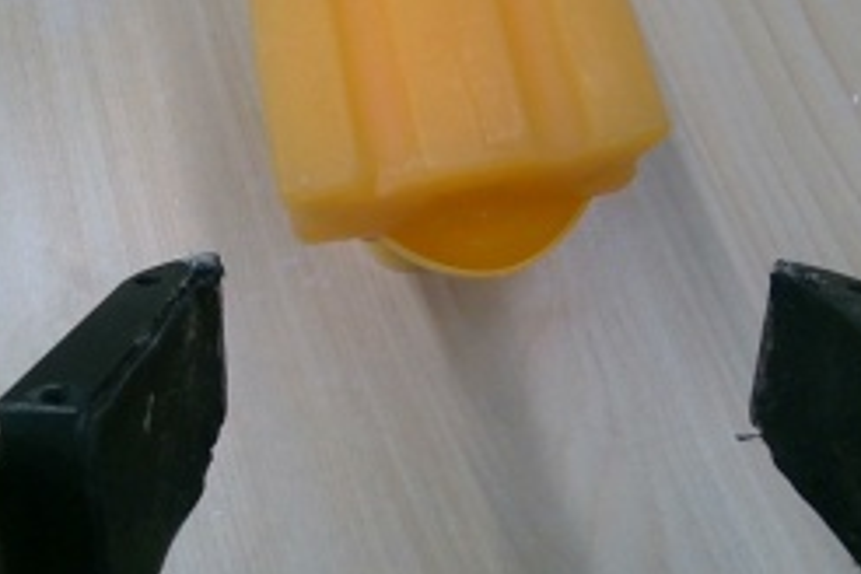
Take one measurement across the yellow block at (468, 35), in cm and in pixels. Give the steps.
True span ~ 7.0 cm
Opposite edges: (261, 63), (632, 13)
Span in pixels = sqrt((632 - 261)**2 + (63 - 13)**2) = 374 px
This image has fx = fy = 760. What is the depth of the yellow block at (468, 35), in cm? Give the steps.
Depth = focal length * true span / span in pixels = 760 * 7.0 / 374 = 14.2 cm
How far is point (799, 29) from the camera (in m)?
0.24
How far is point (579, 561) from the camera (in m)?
0.19
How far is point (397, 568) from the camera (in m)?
0.19
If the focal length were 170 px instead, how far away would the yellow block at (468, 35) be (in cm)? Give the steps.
Depth = focal length * true span / span in pixels = 170 * 7.0 / 374 = 3.2 cm
